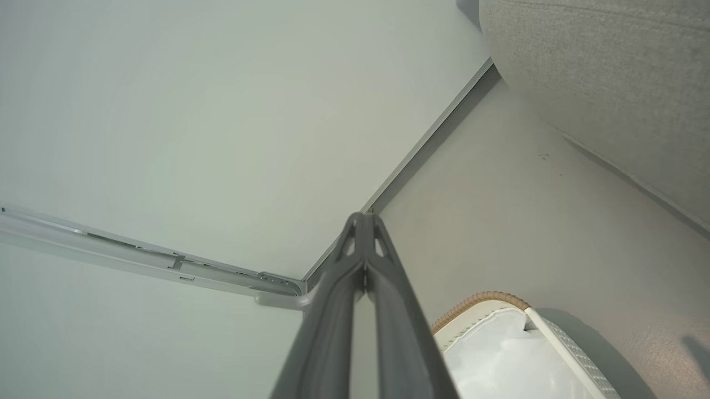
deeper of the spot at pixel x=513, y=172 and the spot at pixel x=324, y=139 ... The spot at pixel x=324, y=139
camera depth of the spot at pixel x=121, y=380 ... 21.7 inches
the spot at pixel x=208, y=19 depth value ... 19.5 inches
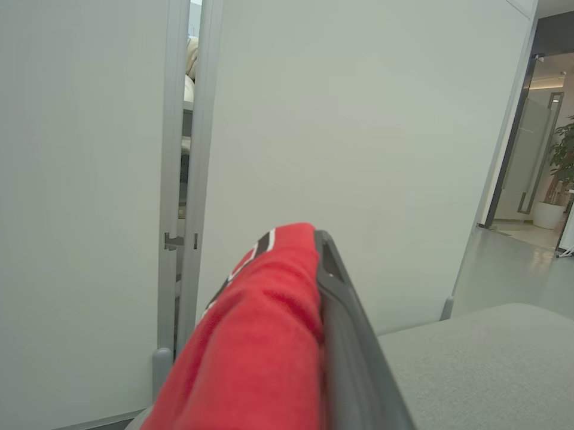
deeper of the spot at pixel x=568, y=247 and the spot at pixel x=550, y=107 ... The spot at pixel x=550, y=107
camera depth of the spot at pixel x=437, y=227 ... 37.2 inches
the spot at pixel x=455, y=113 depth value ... 33.5 inches
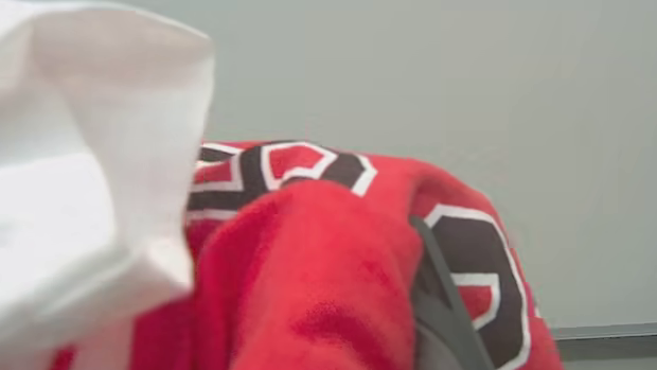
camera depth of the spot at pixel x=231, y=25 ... 25.2 inches
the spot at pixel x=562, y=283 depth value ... 25.7 inches
